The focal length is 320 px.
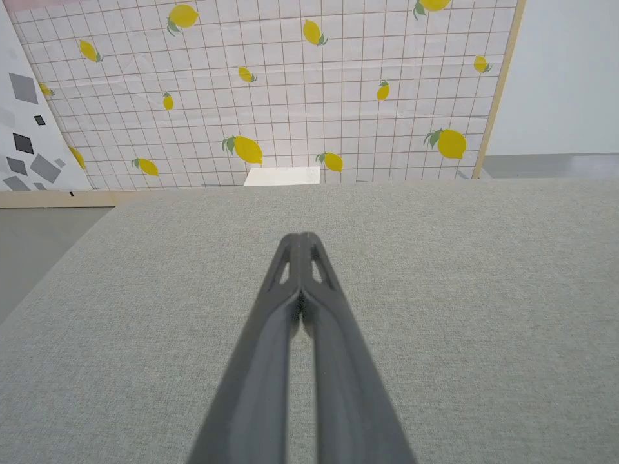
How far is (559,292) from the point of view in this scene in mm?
274

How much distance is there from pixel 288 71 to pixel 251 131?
0.654 feet

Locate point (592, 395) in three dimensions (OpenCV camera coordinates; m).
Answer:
(0.184, 0.107, 0.210)

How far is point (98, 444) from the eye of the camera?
0.200 meters

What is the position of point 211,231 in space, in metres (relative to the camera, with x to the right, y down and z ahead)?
(-0.118, -0.001, 0.370)

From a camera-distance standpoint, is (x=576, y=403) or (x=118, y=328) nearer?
(x=576, y=403)

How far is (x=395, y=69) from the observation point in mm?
787

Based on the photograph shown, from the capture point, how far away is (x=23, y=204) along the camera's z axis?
111.8cm

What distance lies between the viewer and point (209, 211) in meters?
0.408

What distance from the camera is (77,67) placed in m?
0.792

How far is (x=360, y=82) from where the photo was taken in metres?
0.810

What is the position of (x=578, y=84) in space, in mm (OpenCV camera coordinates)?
(824, -454, 964)

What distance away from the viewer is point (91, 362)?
245mm

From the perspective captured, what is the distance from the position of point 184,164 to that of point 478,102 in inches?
33.94

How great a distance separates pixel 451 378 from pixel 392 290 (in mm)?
82

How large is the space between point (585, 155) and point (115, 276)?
56.73 inches

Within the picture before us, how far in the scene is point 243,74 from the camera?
80.0cm

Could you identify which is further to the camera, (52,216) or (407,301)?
(52,216)

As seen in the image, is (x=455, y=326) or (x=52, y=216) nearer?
(x=455, y=326)

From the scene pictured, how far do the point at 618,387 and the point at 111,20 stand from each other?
3.513ft

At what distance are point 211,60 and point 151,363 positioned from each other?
78.0 cm

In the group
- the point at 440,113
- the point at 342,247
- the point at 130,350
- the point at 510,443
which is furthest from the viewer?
the point at 440,113

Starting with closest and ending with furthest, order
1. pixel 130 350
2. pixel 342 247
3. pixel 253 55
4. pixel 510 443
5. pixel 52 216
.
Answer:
pixel 510 443
pixel 130 350
pixel 342 247
pixel 253 55
pixel 52 216
